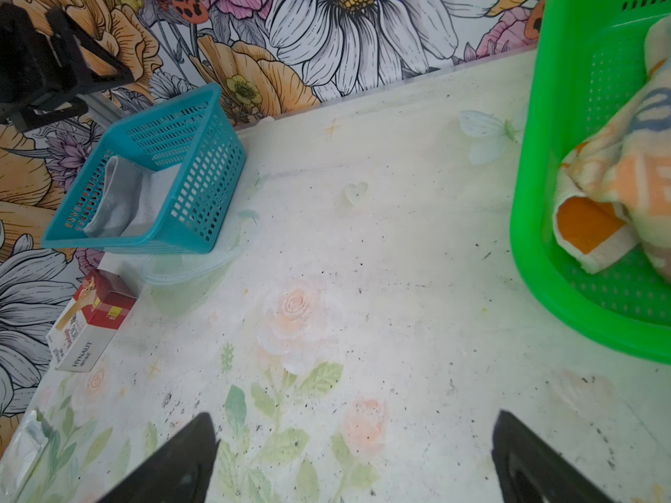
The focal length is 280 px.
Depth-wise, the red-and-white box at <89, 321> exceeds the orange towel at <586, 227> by 0.255 metres.
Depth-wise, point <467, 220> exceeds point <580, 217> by 0.070 metres.
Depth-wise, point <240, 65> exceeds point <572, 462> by 0.336 metres.
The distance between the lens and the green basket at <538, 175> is 0.178 metres.
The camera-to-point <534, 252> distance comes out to 0.161 metres.
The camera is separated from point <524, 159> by 0.184 metres.
